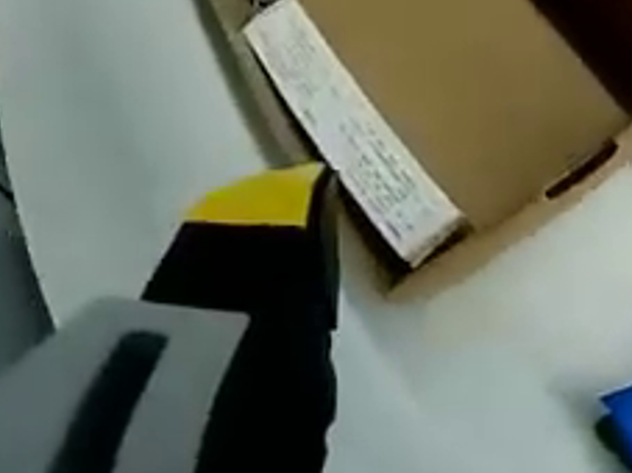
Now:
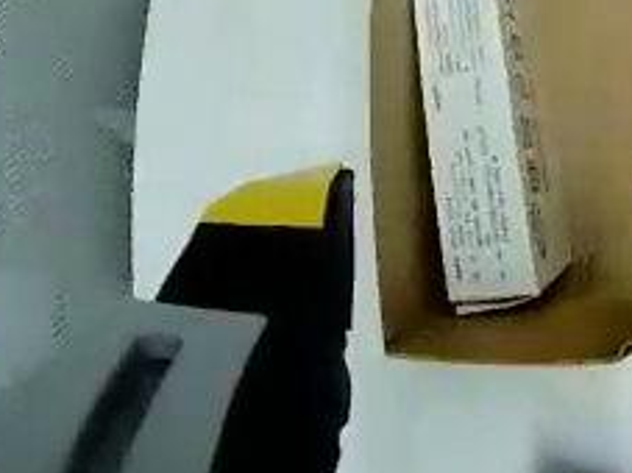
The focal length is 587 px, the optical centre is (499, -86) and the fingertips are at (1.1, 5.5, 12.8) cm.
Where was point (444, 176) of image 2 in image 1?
[342, 162]
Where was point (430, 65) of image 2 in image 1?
[291, 93]
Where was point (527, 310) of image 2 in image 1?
[462, 231]
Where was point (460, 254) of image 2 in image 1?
[388, 216]
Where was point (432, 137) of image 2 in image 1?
[319, 143]
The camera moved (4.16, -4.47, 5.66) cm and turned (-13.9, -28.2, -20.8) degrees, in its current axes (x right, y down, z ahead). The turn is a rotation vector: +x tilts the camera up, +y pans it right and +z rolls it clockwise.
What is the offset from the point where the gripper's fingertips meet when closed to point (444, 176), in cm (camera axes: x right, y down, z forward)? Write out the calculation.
In image 1: (342, 162)
Lens distortion: large, but it has little effect on this depth
With the camera's turn undone = (342, 162) rotated by (13.9, 28.2, 20.8) degrees = (586, -12)
Disparity in y = -12 − 176 = -188 px
Pixels from centre = -12 − (-86) = 74 px
Depth = (focal length × move down − pixels from centre × move ahead) / disparity = (587 × (-4.47) − 74 × 5.66) / (-188) = (-2623.89 − 418.84) / (-188) = -3042.73 / (-188) = 16.2 cm
Right of the camera ≈ -1.6 cm
Down from the camera ≈ 7.8 cm
Offset = (right, down, depth) − fingertips = (-1.6, 7.8, 16.2) − (1.1, 5.5, 12.8) = (-2.7, 2.3, 3.4) cm
Is that point where the fingertips would close? no
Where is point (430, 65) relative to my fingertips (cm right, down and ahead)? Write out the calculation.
In image 1: (291, 93)
Lens distortion: large, but it has little effect on this depth
With the camera's turn undone = (291, 93) rotated by (13.9, 28.2, 20.8) degrees = (565, -87)
Disparity in y = -87 − 65 = -152 px
Pixels from centre = -87 − (-86) = -1 px
Depth = (focal length × move down − pixels from centre × move ahead) / disparity = (587 × (-4.47) − (-1) × 5.66) / (-152) = (-2623.89 − (-5.66)) / (-152) = -2618.23 / (-152) = 17.2 cm
Right of the camera ≈ -2.1 cm
Down from the camera ≈ 4.6 cm
Offset = (right, down, depth) − fingertips = (-2.1, 4.6, 17.2) − (1.1, 5.5, 12.8) = (-3.2, -0.9, 4.4) cm
Is that point where the fingertips would close? no
